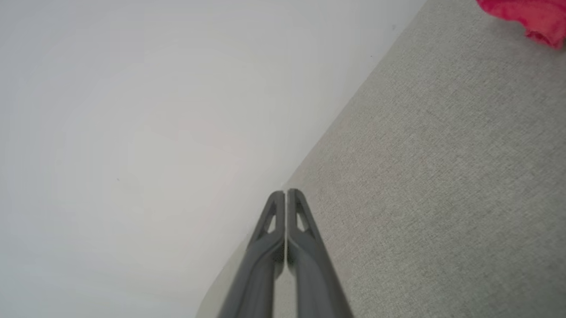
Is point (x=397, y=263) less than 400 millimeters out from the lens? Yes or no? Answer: Yes.
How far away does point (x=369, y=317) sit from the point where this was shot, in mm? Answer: 207 millimeters.
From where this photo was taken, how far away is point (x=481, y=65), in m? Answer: 0.212 meters.
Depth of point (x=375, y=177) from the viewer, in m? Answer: 0.266 meters.
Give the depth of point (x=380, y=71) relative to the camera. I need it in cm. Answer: 35.8 centimeters.
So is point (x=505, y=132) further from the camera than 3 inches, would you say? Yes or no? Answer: Yes.
